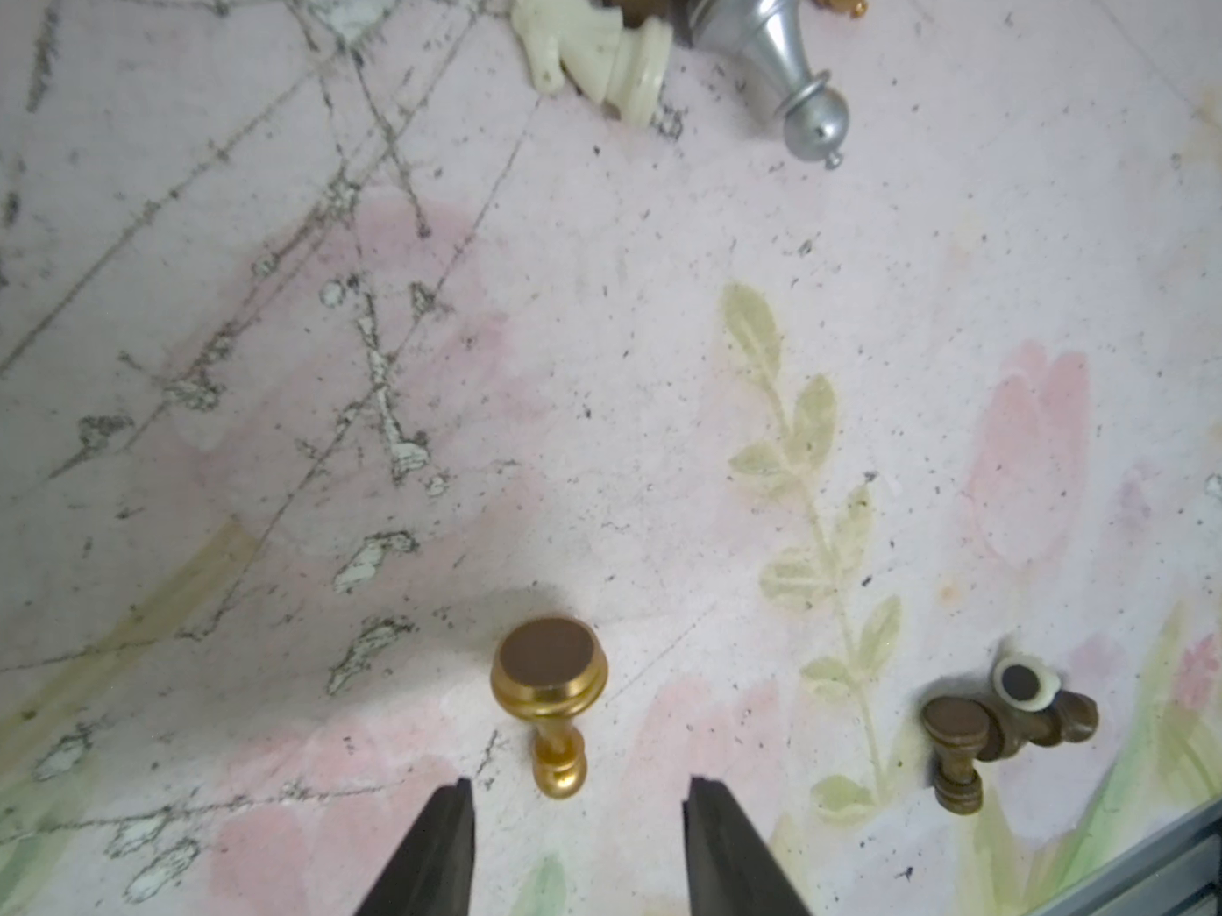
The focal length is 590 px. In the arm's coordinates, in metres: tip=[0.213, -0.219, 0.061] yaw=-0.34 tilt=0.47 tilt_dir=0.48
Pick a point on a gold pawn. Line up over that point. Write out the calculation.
Gold pawn: at (550, 693)
Spot straight below the gripper: (538, 733)
Offset right in the image ~ 0.002 m
Offset up in the image ~ 0.008 m
Image right, in the arm's axes = (cos(yaw), sin(yaw)) = (cos(-0.34), sin(-0.34)) = (0.943, -0.333)
Image up, in the arm's axes = (-sin(yaw), cos(yaw)) = (0.333, 0.943)
Move = offset right * image right + offset up * image up = 0.002 * (0.943, -0.333) + 0.008 * (0.333, 0.943) = (0.005, 0.007) m
Target = tip + move = (0.213, -0.219) + (0.005, 0.007) = (0.218, -0.212) m
Length of the move = sqrt(0.005**2 + 0.007**2) = 0.009 m
Lined up before moving (within 0.02 m)? 0.009 < 0.02, so yes
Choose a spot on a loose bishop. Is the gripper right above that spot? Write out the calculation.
Loose bishop: at (778, 55)
Spot straight below the gripper: (538, 733)
Offset right in the image ~ 0.050 m
Offset up in the image ~ 0.127 m
Image right, in the arm's axes = (cos(yaw), sin(yaw)) = (cos(-0.34), sin(-0.34)) = (0.943, -0.333)
Image up, in the arm's axes = (-sin(yaw), cos(yaw)) = (0.333, 0.943)
Move = offset right * image right + offset up * image up = 0.050 * (0.943, -0.333) + 0.127 * (0.333, 0.943) = (0.089, 0.103) m
Target = tip + move = (0.213, -0.219) + (0.089, 0.103) = (0.302, -0.116) m
Length of the move = sqrt(0.089**2 + 0.103**2) = 0.136 m
Lined up (within 0.02 m)? 0.136 >= 0.02, so no
